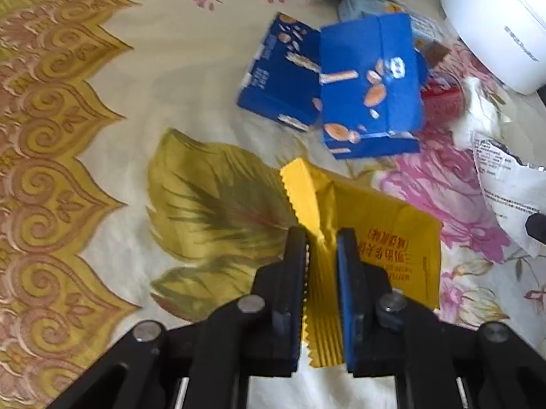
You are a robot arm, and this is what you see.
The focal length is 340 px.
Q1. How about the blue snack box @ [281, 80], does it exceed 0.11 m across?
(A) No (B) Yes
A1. (A)

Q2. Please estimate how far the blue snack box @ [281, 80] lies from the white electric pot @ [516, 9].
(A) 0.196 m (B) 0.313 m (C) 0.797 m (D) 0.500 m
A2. (B)

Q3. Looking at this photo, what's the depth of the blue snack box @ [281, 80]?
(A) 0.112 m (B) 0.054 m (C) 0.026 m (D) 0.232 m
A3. (D)

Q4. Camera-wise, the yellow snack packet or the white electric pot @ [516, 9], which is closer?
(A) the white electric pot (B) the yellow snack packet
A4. (B)

